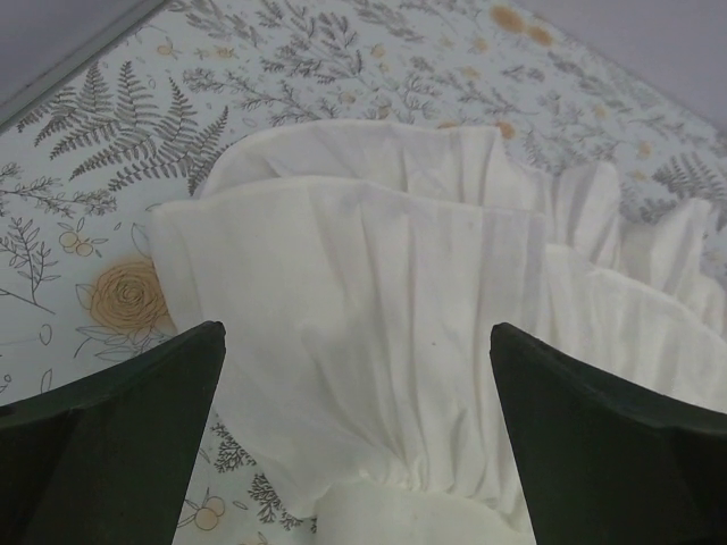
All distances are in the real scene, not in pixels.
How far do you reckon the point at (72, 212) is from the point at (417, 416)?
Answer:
About 221 millimetres.
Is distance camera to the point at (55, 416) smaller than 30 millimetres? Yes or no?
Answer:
No.
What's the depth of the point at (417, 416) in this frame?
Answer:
About 217 millimetres.
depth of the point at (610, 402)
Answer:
About 83 millimetres.
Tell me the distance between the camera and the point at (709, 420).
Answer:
About 71 millimetres.
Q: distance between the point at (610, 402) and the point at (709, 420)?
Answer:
About 15 millimetres.
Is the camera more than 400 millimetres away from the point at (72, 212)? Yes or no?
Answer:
No.
